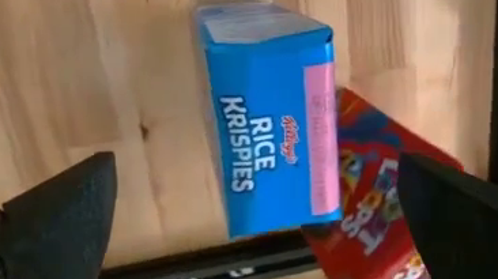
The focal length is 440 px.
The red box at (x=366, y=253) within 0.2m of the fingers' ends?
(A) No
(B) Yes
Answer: B
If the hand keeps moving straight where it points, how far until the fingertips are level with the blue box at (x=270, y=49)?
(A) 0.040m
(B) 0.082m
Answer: A
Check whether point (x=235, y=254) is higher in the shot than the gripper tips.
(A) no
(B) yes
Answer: A
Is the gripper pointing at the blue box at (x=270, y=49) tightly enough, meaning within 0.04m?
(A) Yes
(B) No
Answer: A
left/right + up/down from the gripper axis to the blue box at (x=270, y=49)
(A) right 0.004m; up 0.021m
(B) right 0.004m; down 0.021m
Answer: A
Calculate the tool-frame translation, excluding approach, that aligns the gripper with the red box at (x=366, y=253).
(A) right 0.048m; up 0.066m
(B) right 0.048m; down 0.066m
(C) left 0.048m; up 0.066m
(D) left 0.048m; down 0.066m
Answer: B
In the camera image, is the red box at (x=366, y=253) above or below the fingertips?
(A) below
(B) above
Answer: A
